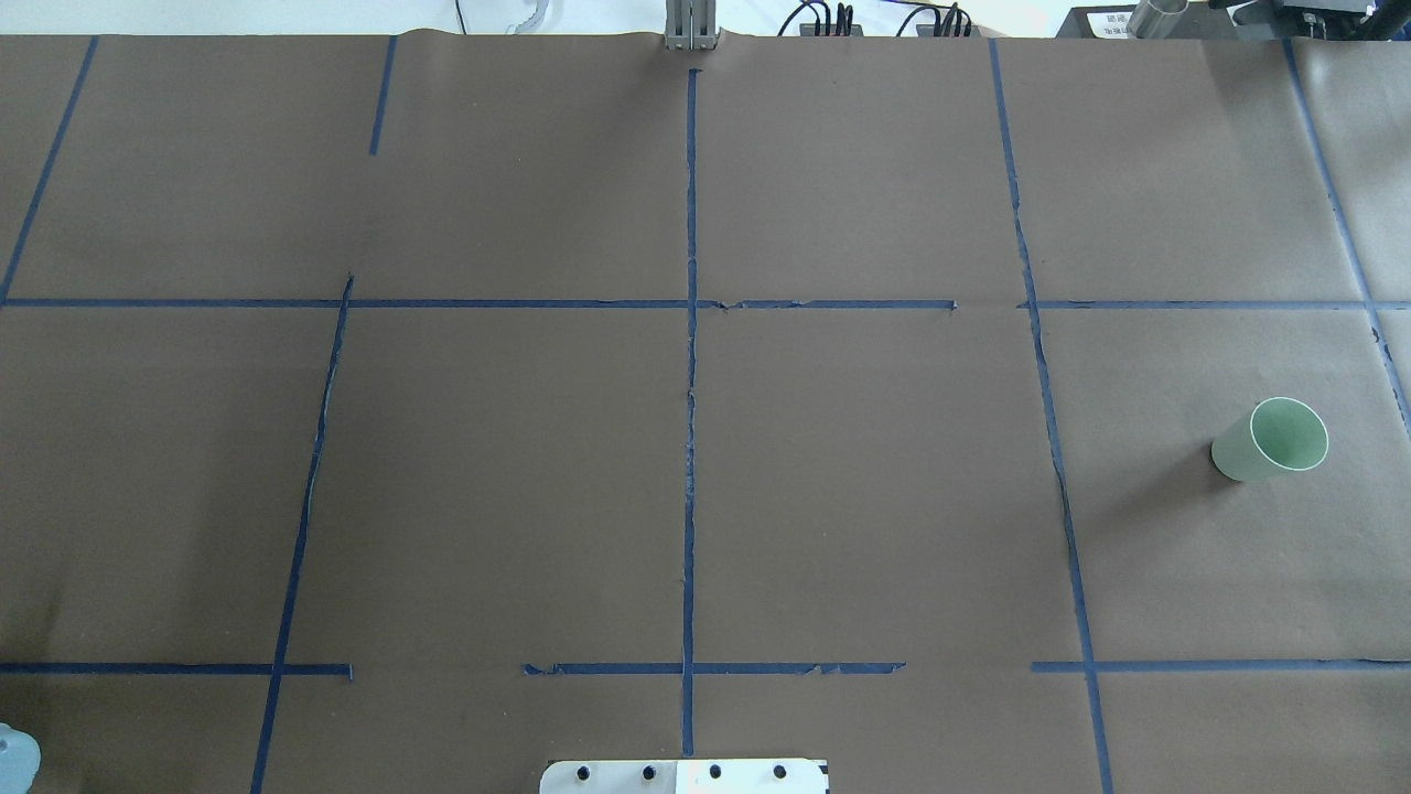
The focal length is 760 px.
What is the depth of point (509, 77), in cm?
101.5
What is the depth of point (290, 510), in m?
0.809
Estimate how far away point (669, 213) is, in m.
0.942
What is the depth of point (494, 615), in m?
0.770
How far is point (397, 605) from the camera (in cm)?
77.0
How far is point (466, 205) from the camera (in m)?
0.940
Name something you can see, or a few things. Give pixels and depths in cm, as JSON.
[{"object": "green plastic cup", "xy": [1285, 433], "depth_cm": 80.0}, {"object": "silver metal cylinder", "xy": [1152, 19], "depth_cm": 107.6}, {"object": "aluminium profile post", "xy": [690, 24], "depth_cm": 99.4}]
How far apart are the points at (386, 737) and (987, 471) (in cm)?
66.4
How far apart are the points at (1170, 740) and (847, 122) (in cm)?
77.8
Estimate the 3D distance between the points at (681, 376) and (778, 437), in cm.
12.9
